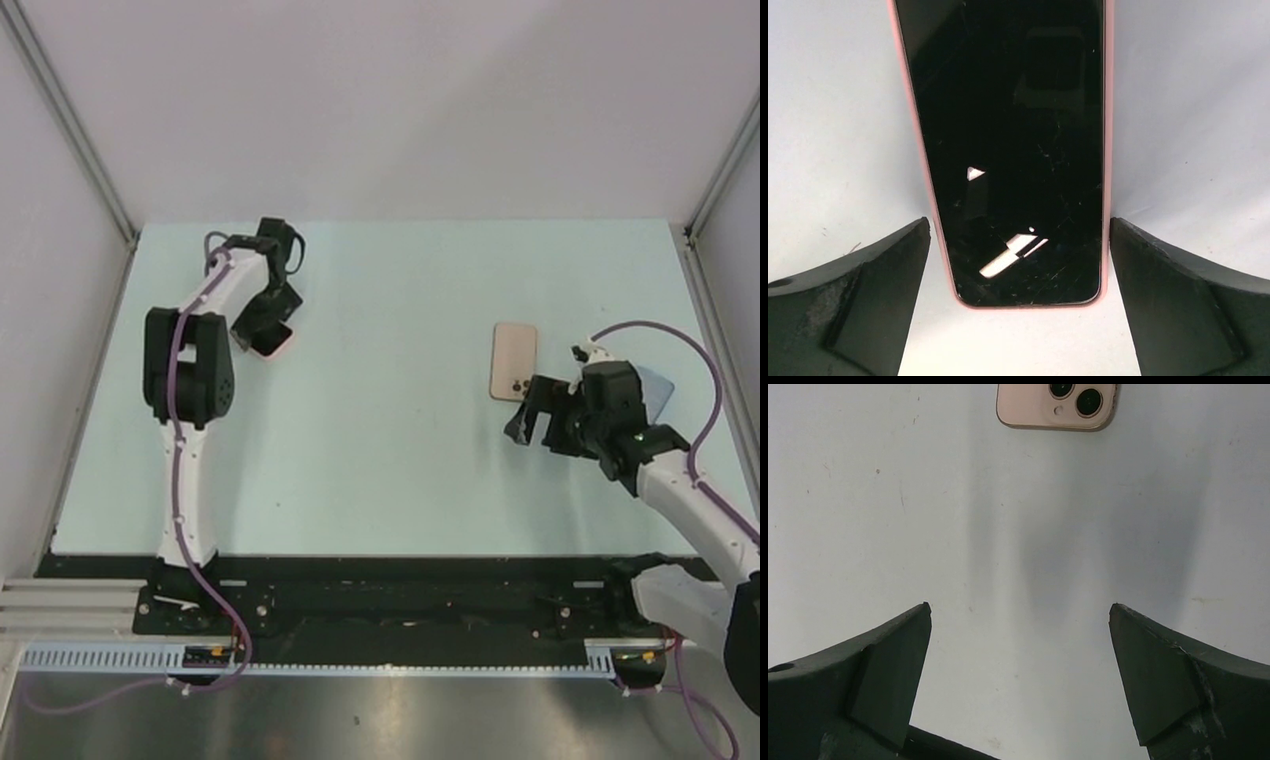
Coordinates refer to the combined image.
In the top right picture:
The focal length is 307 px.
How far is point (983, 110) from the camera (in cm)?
12.3
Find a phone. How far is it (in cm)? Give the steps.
Position in the image: (1011, 117)
Endpoints: (923, 154), (1111, 154)
Apparent size = 1111 - 923 = 188 px
Physical size ≈ 8.1 cm
Depth = focal length * physical size / apparent size = 307 * 8.1 / 188 = 13.2 cm
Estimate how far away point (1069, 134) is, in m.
0.125
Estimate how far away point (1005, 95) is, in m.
0.121
